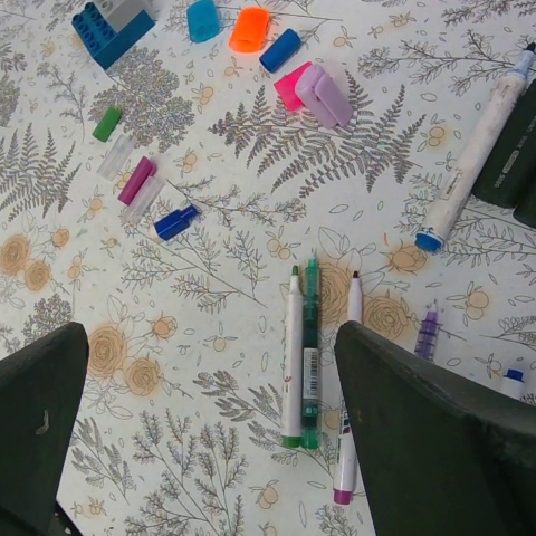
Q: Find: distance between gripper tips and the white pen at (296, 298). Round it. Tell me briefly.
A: 16 cm away.
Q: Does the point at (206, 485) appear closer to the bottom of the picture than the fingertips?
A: Yes.
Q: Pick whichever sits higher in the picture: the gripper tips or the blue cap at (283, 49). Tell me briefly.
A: In the picture, the blue cap at (283, 49) appears higher than the gripper tips.
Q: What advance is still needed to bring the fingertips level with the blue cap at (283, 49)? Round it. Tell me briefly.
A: Close to 28 cm.
